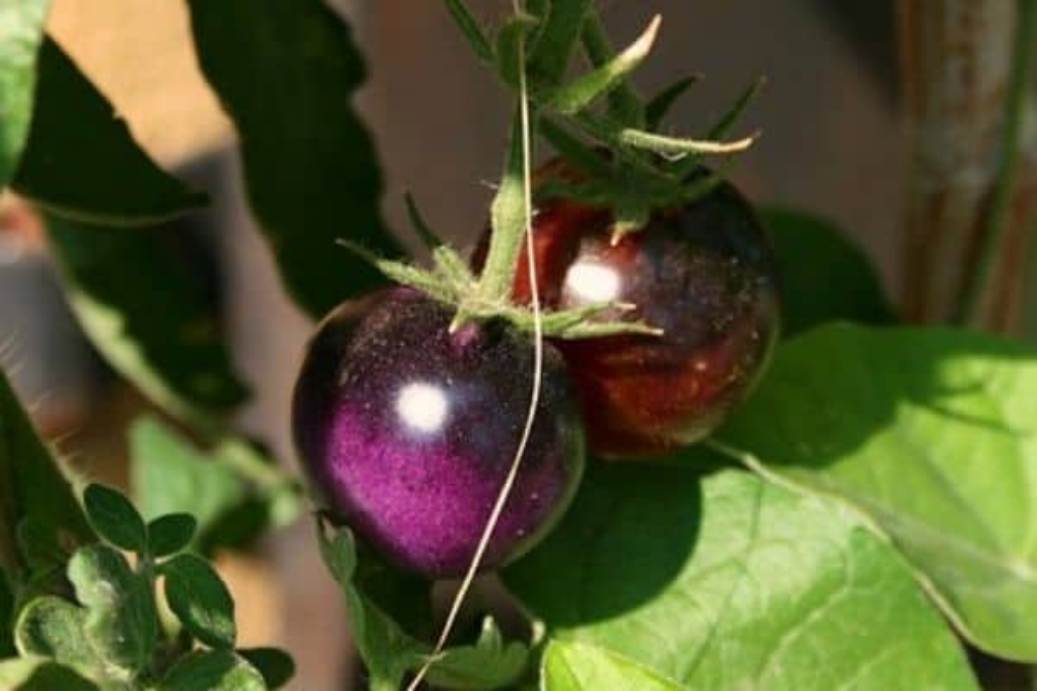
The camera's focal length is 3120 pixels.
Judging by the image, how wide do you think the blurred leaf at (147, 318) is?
Roughly 1.7 centimetres
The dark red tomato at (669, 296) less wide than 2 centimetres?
No
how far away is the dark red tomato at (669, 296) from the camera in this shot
Roughly 32.6 centimetres
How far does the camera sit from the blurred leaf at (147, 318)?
Roughly 44.0 centimetres
